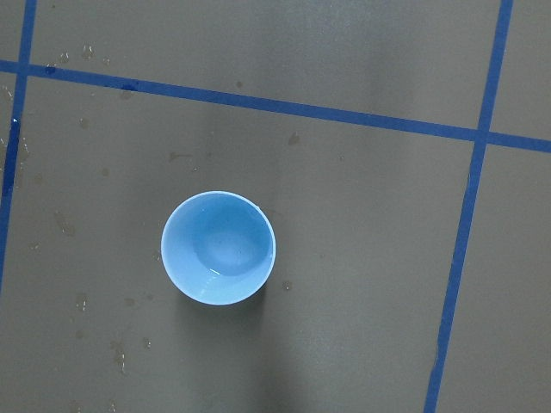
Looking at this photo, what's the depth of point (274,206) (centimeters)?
34.1
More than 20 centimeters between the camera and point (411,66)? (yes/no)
yes
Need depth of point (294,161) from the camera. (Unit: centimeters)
33.7
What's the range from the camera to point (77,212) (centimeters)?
34.9
